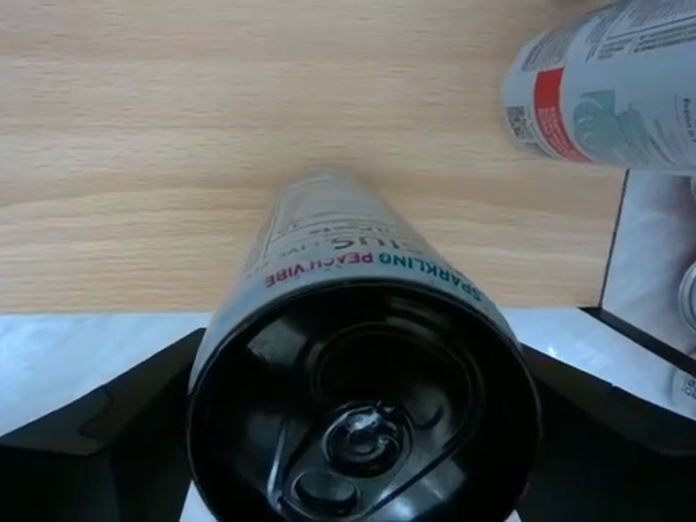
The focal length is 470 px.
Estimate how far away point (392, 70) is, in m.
0.202
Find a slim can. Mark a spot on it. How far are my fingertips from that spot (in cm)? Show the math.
Where the fingertips would meet: pixel (336, 348), depth ≈ 11.0 cm
Slim can: pixel (364, 411), depth ≈ 7.1 cm
Ahead = object depth − fingertip depth = 7.1 − 11.0 = -3.9 cm
Right of the fingertips ≈ 0.1 cm
Down from the fingertips ≈ 0.3 cm
Distance = √(ahead² + right² + down²) = √((-3.9)² + 0.1² + 0.3²) = 3.9 cm
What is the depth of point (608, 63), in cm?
13.9
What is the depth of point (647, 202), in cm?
27.5
